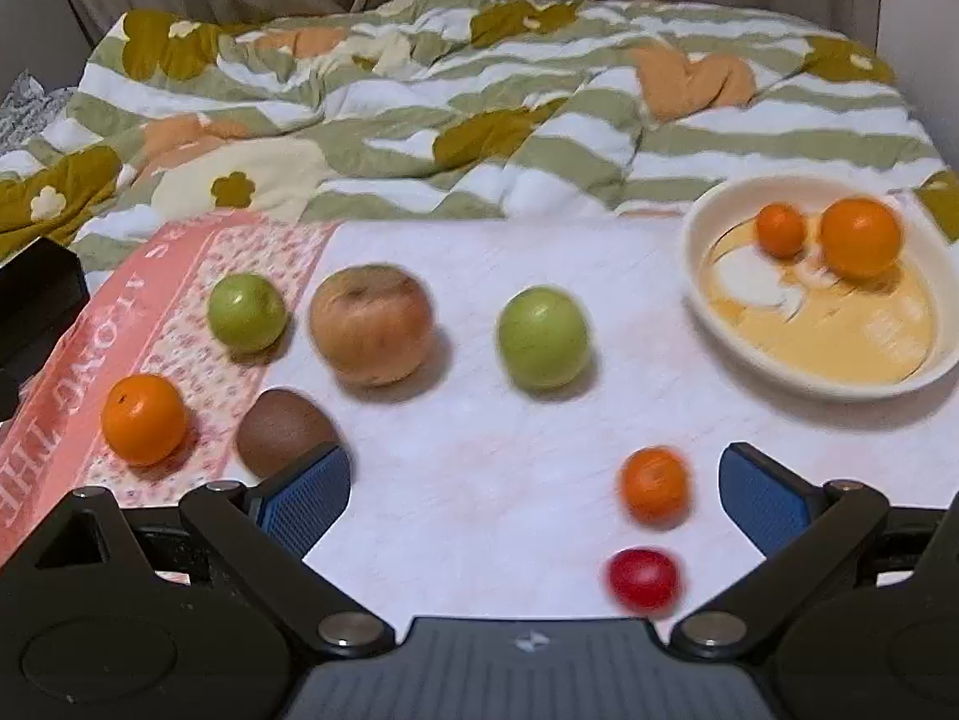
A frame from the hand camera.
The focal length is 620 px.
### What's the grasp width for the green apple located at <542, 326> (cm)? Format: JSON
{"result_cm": 4.9}

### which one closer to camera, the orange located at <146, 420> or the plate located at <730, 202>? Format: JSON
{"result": "orange"}

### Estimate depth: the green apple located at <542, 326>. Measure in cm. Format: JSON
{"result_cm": 32.3}

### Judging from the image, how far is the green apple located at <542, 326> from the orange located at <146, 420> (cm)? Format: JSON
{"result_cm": 23.4}

